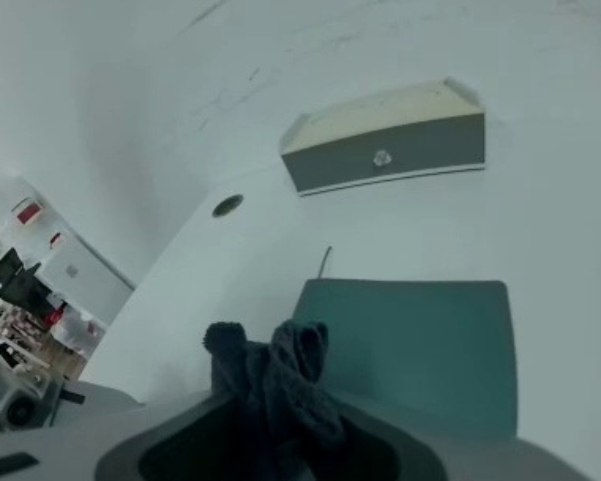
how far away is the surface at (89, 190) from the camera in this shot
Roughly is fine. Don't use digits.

sixty-two centimetres

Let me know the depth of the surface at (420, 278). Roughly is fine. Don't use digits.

seventeen centimetres

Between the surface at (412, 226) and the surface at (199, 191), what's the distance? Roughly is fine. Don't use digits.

forty-eight centimetres

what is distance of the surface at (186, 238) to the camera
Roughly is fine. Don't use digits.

thirty-eight centimetres

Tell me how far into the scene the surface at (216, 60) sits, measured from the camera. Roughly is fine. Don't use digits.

thirty-three centimetres

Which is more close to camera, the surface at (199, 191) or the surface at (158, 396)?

the surface at (158, 396)

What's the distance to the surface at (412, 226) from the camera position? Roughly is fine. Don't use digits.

twenty-two centimetres

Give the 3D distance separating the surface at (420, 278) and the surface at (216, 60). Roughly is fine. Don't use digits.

forty-two centimetres

